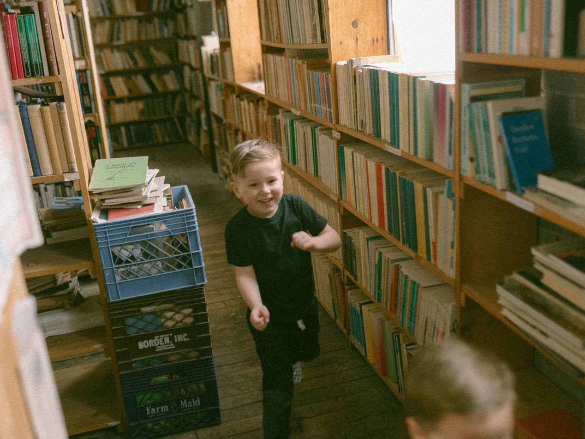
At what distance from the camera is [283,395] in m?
2.17

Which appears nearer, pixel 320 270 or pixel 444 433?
pixel 444 433

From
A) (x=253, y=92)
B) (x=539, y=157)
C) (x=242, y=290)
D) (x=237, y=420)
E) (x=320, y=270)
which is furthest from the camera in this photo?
(x=253, y=92)

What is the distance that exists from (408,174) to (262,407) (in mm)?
1213

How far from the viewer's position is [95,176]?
7.80 feet

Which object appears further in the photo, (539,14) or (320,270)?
(320,270)

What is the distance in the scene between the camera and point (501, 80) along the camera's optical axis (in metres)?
1.69

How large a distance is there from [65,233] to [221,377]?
1.01 meters

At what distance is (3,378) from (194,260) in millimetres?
1422

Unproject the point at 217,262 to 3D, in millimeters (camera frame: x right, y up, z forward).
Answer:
(-563, -320, 4257)

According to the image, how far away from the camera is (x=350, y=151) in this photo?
265 cm

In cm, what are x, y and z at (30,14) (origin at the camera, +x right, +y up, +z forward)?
(-108, 85, 235)

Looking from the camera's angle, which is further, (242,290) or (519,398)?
(242,290)

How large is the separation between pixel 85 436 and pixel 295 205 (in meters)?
1.37

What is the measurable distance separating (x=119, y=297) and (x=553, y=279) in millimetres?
1537

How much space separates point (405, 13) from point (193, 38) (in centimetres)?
576

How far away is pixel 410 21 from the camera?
2627 millimetres

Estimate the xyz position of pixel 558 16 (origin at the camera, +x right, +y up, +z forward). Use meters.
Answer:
(0.59, 0.45, 1.28)

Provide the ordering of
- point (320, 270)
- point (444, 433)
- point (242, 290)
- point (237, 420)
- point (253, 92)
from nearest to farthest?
point (444, 433) < point (242, 290) < point (237, 420) < point (320, 270) < point (253, 92)

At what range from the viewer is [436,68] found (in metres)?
2.25

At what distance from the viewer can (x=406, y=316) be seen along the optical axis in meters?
2.30

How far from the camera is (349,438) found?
2298mm

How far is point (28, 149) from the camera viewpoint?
2.22 m
